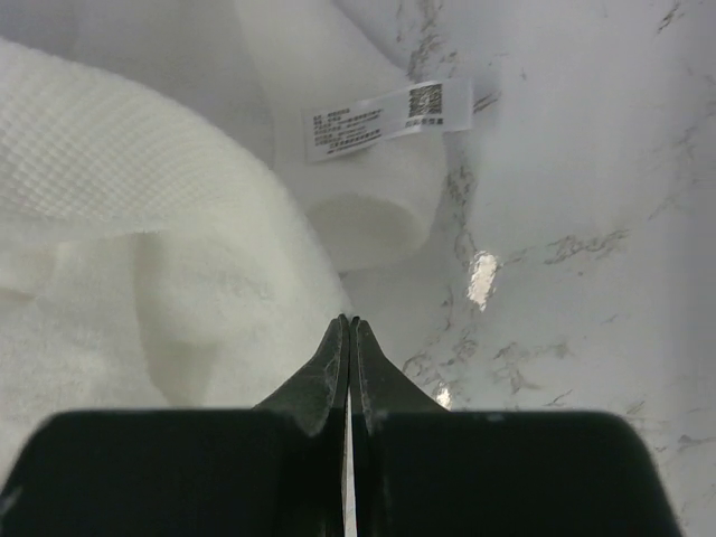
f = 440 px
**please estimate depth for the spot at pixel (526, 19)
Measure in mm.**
I'd say 205 mm.

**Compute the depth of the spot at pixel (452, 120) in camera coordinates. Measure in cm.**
Around 21.9 cm.

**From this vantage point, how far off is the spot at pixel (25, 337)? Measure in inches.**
It's 7.8 in away.

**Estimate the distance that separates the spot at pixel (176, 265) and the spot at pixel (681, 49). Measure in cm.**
I'd say 25.4 cm.

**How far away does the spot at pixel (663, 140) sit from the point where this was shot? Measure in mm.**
It's roughly 202 mm from the lens.

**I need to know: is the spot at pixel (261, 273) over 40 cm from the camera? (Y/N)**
N

